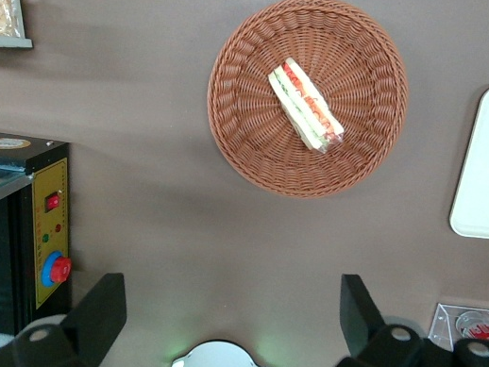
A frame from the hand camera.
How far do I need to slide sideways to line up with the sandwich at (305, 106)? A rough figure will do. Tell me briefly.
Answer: Should be 72 millimetres to the right.
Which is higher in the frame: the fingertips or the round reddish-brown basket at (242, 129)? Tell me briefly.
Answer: In the frame, the round reddish-brown basket at (242, 129) appears higher than the fingertips.
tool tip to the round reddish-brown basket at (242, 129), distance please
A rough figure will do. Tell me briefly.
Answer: 443 millimetres.
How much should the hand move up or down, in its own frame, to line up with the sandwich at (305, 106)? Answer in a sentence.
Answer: Shift 72 millimetres up.
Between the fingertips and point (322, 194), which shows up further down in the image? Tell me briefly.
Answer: The fingertips are further down in the image.
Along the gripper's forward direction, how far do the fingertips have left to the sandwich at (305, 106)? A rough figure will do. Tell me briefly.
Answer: 356 millimetres ahead.
